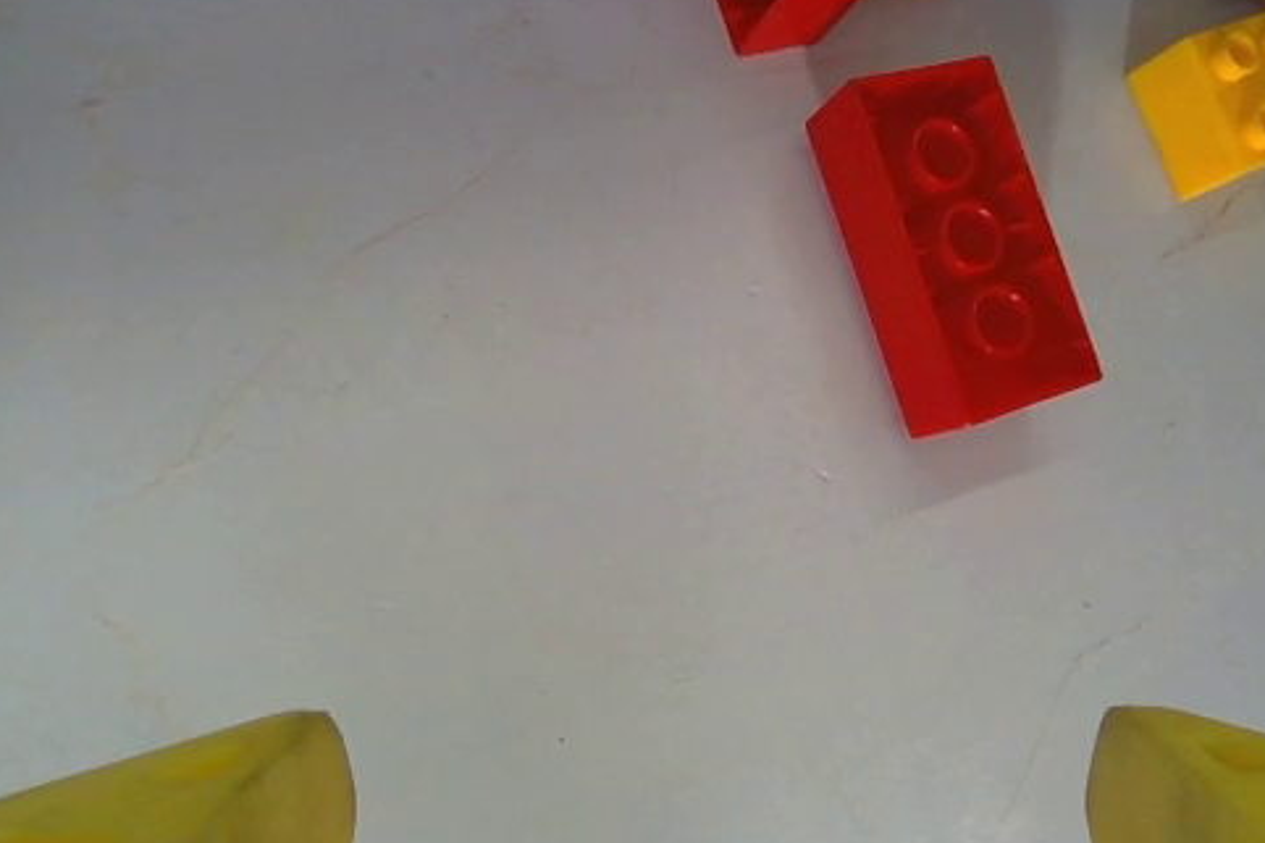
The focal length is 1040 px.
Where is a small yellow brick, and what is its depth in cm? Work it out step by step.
Location: (1232, 101)
Edges: (1207, 33), (1264, 166)
Span in pixels = sqrt((1264 - 1207)^2 + (166 - 33)^2) = 145 px
True span: about 3.0 cm
Distance from the camera = focal length * true span / span in pixels = 1040 * 3.0 / 145 = 21.5 cm
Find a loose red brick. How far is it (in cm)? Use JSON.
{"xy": [953, 242], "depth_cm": 18.3}
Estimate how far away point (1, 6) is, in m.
0.16
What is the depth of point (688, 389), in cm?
18.3
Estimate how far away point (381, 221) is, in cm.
17.0
